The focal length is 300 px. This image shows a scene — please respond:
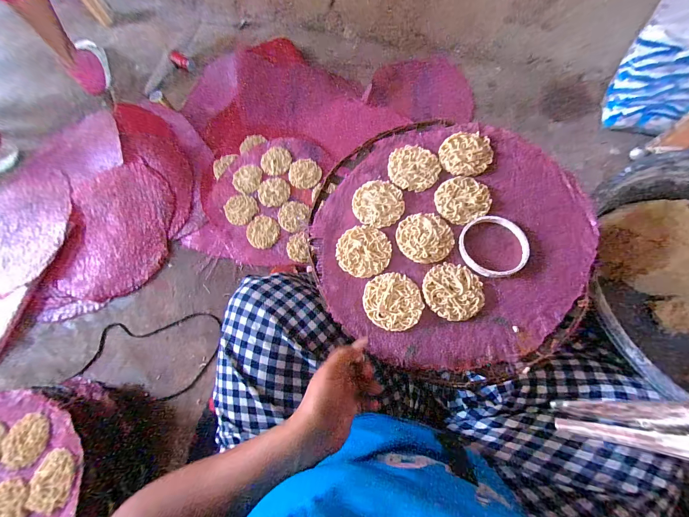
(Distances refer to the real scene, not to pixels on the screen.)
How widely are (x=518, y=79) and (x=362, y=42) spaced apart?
17.13 inches

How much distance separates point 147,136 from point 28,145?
29.6 cm

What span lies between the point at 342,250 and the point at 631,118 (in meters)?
0.723

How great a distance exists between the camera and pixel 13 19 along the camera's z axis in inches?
30.63

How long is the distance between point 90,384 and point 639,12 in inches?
53.51

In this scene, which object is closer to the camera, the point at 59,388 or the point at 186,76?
the point at 59,388

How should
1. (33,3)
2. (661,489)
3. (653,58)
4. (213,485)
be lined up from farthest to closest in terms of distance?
(33,3)
(653,58)
(661,489)
(213,485)

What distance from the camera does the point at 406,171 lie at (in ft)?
1.515

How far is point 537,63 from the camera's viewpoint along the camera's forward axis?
2.466ft

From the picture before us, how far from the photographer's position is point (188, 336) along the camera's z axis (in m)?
0.643

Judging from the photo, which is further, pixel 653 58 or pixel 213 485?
pixel 653 58

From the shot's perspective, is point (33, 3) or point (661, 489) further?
point (33, 3)

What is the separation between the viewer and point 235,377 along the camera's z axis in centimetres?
40.6

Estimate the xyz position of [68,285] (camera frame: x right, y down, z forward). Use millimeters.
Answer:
(-652, 65, 706)

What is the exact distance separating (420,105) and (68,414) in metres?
0.946

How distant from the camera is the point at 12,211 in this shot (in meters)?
0.766

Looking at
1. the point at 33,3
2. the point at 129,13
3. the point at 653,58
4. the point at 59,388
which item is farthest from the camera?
the point at 129,13

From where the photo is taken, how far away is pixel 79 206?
0.752m

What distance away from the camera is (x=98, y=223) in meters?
0.745

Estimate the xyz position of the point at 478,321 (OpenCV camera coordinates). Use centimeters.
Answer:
(17.3, 8.2, 38.6)

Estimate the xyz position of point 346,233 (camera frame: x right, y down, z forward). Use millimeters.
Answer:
(3, -36, 436)

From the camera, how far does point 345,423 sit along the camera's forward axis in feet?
1.030

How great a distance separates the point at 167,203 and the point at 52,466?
0.531 meters
